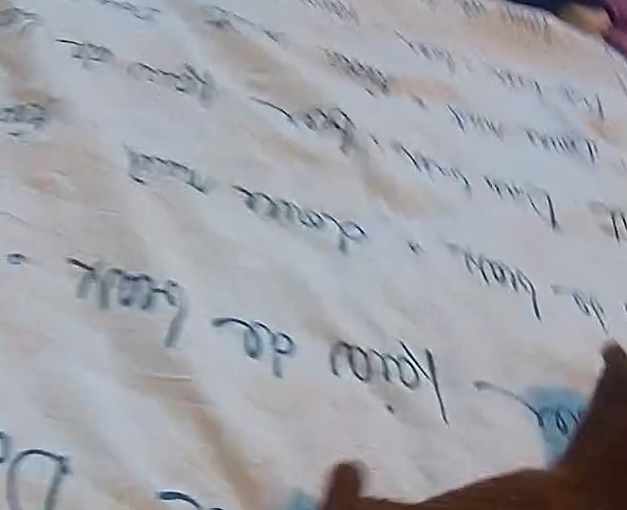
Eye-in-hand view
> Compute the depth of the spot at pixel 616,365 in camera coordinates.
Somewhere near 21.3 cm.
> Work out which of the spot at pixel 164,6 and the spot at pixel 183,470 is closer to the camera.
I'd say the spot at pixel 183,470.
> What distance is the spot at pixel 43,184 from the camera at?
Roughly 21.5 cm from the viewpoint.
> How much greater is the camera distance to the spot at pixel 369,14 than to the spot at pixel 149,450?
It's 25.6 cm deeper.
